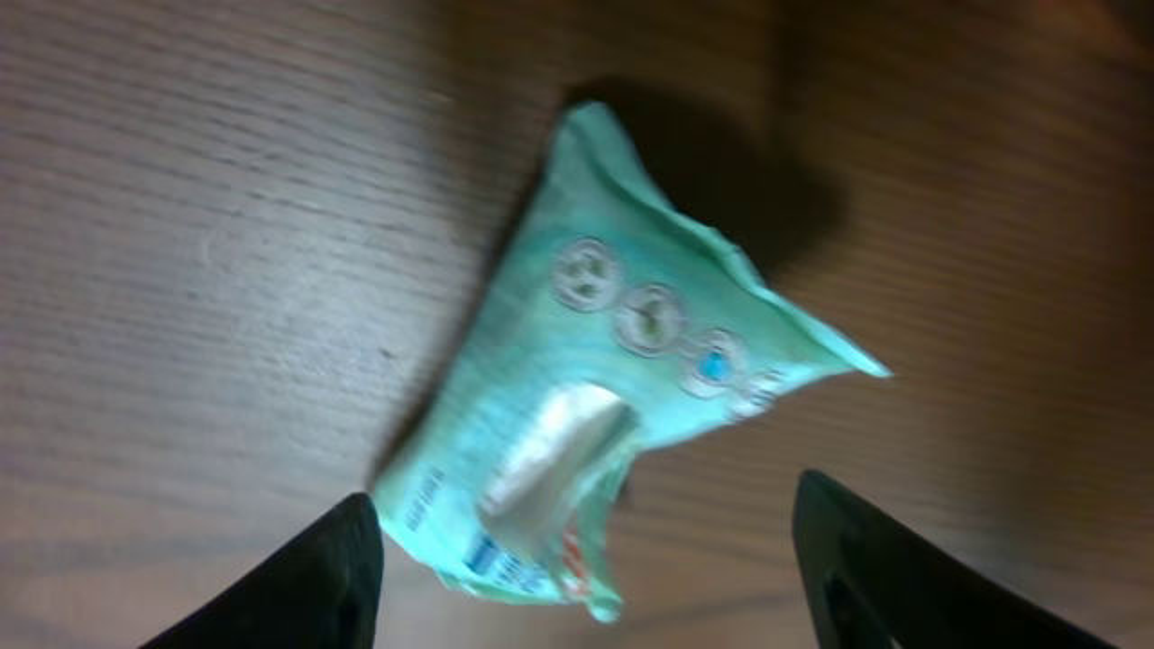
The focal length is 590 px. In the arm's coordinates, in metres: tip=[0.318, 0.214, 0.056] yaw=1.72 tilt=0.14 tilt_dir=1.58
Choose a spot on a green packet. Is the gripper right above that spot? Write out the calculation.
Green packet: at (639, 345)
Going straight down, the gripper lands at: (551, 426)
Error right in the image ≈ 0.017 m
Error up in the image ≈ 0.019 m
Image right, in the arm's axes = (cos(yaw), sin(yaw)) = (cos(1.72), sin(1.72)) = (-0.149, 0.989)
Image up, in the arm's axes = (-sin(yaw), cos(yaw)) = (-0.989, -0.149)
Move = error right * image right + error up * image up = 0.017 * (-0.149, 0.989) + 0.019 * (-0.989, -0.149) = (-0.021, 0.014) m
Target = tip + move = (0.318, 0.214) + (-0.021, 0.014) = (0.297, 0.228) m
Length of the move = sqrt((-0.021)^2 + 0.014^2) = 0.025 m
Lined up (within 0.02 m)? 0.025 >= 0.02, so no
